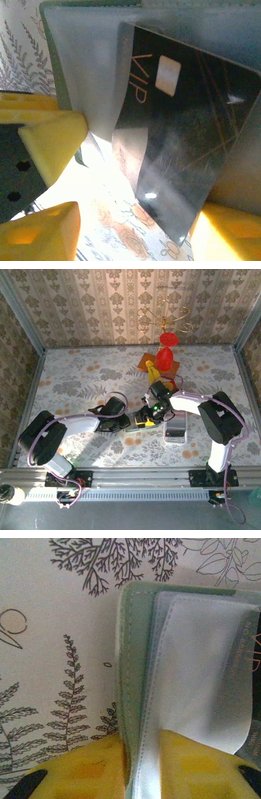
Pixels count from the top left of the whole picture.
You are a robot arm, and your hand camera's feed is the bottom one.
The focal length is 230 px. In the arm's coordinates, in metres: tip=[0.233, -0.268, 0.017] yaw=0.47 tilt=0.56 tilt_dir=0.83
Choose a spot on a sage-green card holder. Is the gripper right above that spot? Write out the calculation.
Sage-green card holder: at (131, 666)
Going straight down, the gripper lands at: (141, 742)
Error right in the picture ~ -0.004 m
Error up in the picture ~ 0.034 m
Picture right, in the arm's axes = (cos(yaw), sin(yaw)) = (cos(0.47), sin(0.47)) = (0.892, 0.453)
Picture up, in the arm's axes = (-sin(yaw), cos(yaw)) = (-0.453, 0.892)
Move = error right * picture right + error up * picture up = -0.004 * (0.892, 0.453) + 0.034 * (-0.453, 0.892) = (-0.019, 0.029) m
Goal = tip + move = (0.233, -0.268) + (-0.019, 0.029) = (0.214, -0.239) m
Length of the move = sqrt((-0.019)**2 + 0.029**2) = 0.035 m
Lined up (within 0.02 m)? 0.035 >= 0.02, so no
